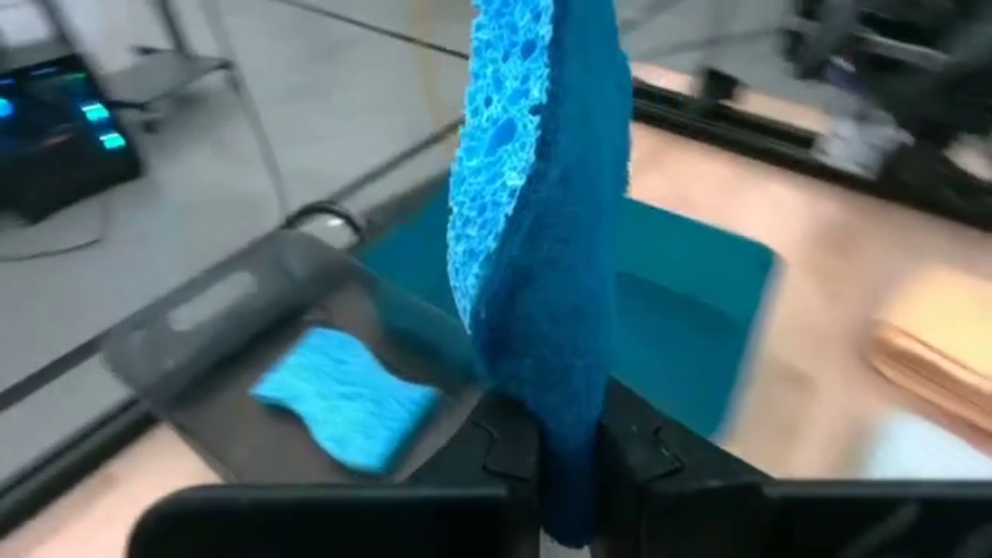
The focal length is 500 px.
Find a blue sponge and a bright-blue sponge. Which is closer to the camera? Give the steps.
Blue sponge: pixel (363, 409), depth: about 31.3 cm
Bright-blue sponge: pixel (538, 169), depth: about 7.7 cm
Compare the depths: 7.7 < 31.3
Closer to the camera: bright-blue sponge
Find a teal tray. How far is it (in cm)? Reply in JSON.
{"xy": [698, 272], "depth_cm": 39.9}
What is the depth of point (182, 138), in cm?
222.8
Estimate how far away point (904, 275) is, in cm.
44.3
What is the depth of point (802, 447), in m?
0.33
